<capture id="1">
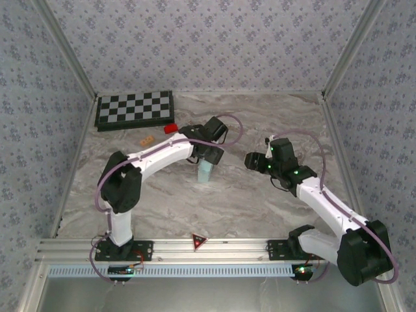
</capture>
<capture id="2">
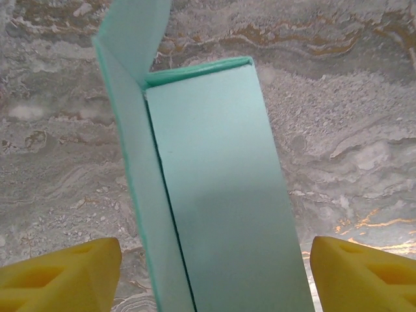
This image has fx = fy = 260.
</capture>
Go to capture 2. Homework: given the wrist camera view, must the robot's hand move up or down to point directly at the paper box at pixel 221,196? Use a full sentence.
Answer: As shown by the wrist cam, the gripper reaches the paper box at pixel 221,196 in aim by moving up.
